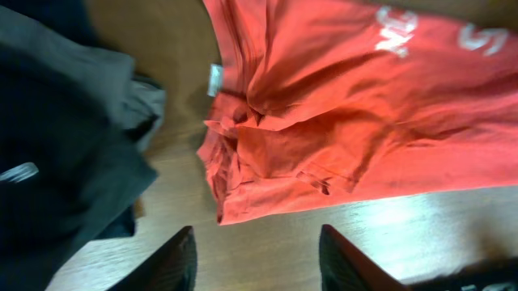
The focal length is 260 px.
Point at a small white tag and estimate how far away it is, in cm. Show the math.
Position in the image: (216, 69)
Edge pixels: (213, 96), (217, 64)
Span in pixels = √((217 - 213)² + (96 - 64)²) = 32 px
Real span ≈ 3.5 cm
Depth = focal length × real span / span in pixels = 260 × 3.5 / 32 = 28.4 cm
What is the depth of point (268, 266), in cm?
38.9
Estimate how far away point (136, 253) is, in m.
0.352
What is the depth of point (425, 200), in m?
0.386
